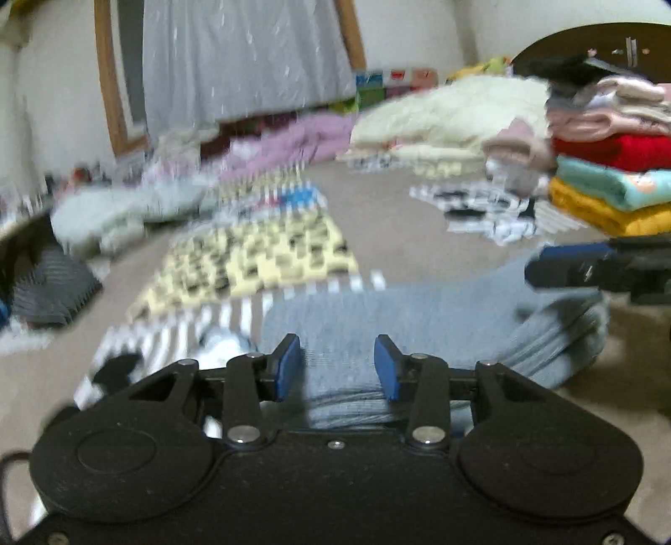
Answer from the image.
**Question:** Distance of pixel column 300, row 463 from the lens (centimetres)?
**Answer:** 5.2 centimetres

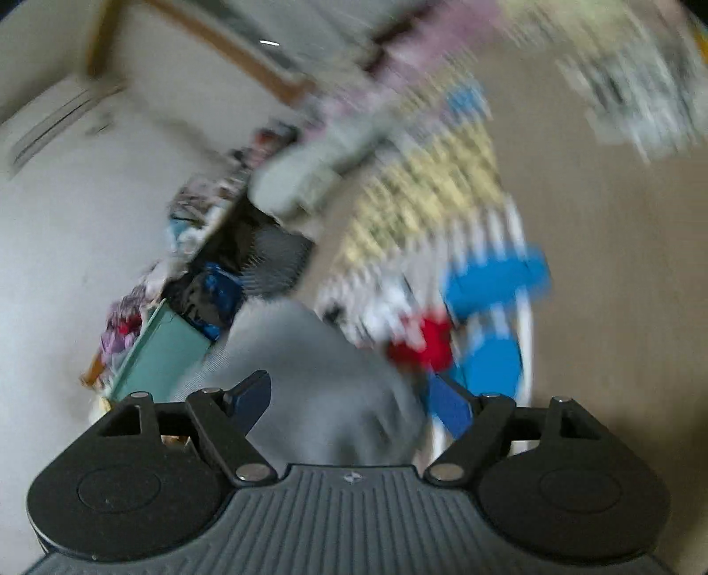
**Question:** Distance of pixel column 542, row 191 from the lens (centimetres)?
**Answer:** 30.4 centimetres

